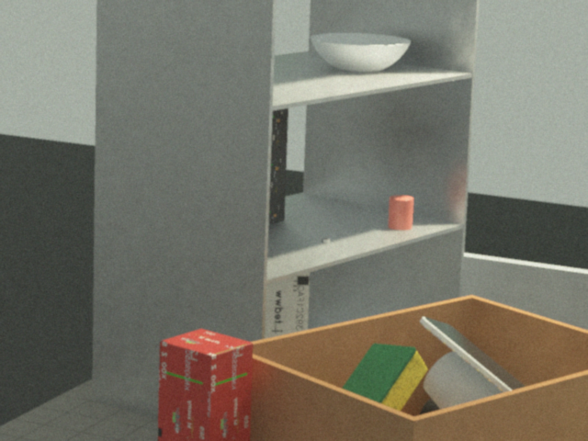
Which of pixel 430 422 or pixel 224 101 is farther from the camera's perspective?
pixel 224 101

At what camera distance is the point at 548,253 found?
580.6cm

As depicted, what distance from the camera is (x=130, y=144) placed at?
217.8cm

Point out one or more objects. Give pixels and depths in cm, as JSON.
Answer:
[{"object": "cylinder", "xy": [401, 212], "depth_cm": 235.6}, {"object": "bowl", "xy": [359, 53], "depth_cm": 230.7}]

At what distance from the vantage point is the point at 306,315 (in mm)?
2318

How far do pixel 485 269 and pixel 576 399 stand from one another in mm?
623

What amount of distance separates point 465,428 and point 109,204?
2.068ft

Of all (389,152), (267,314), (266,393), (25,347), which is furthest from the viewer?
(25,347)

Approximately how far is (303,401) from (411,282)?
2.097ft

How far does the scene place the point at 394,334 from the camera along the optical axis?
83.82 inches

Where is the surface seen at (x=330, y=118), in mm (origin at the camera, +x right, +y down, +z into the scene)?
(52, -148, 2527)

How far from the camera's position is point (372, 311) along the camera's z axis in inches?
99.75

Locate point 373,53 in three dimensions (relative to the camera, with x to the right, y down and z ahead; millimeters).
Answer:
(105, -220, 2309)

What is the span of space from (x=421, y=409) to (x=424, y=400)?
12 millimetres

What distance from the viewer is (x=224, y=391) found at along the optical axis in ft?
6.120

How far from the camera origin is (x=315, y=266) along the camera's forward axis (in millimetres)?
2155

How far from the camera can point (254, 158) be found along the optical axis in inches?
80.93
